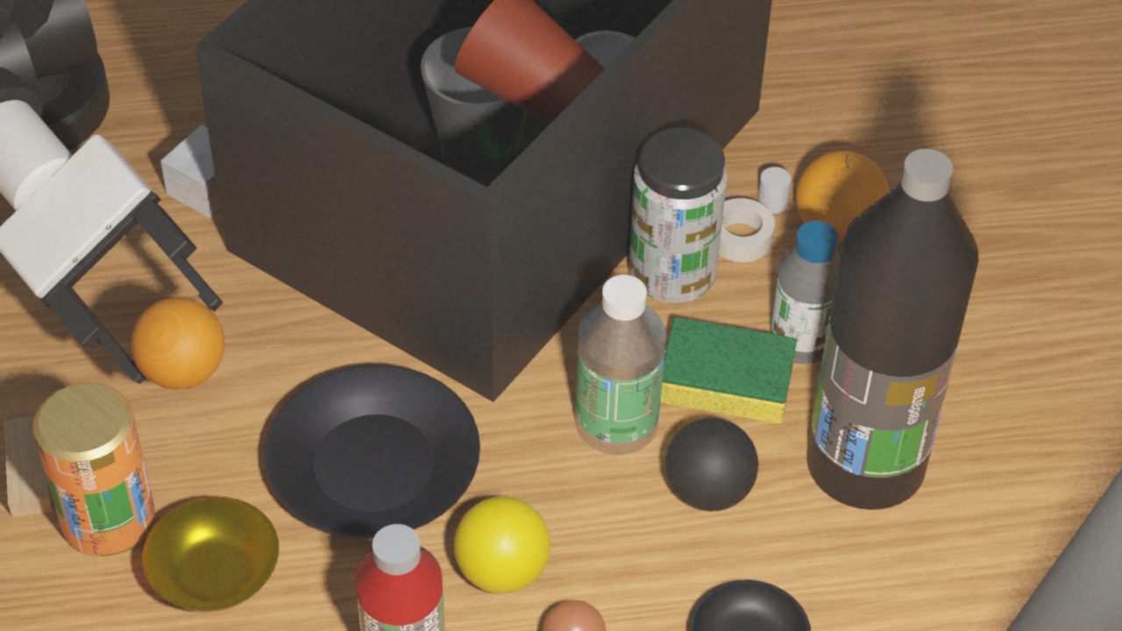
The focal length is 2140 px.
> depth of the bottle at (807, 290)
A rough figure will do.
5 feet
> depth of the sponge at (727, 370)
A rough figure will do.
5 feet
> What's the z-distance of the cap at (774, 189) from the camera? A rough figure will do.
6 feet
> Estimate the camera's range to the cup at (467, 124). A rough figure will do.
6 feet
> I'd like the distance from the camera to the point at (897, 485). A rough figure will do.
5 feet
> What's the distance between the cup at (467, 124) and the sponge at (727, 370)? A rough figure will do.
1 foot
